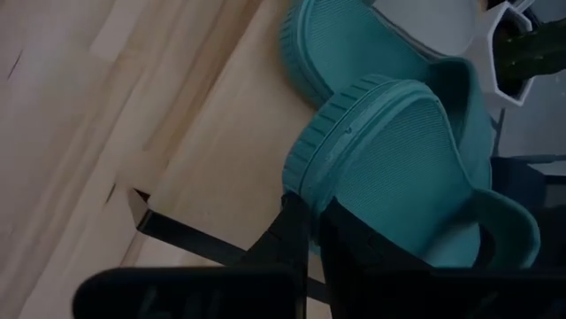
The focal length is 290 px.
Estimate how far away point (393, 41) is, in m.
0.23
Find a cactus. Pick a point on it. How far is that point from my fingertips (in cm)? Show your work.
Where the fingertips would meet: at (311, 212), depth ≈ 11.0 cm
Cactus: at (529, 53), depth ≈ 36.7 cm
Ahead = object depth - fingertip depth = 36.7 - 11.0 = 25.7 cm
Right of the fingertips ≈ 30.7 cm
Down from the fingertips ≈ -16.0 cm
Total distance = √(ahead² + right² + down²) = √(25.7² + 30.7² + (-16.0)²) = 43.1 cm
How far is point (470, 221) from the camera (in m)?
0.20
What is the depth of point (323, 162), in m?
0.10
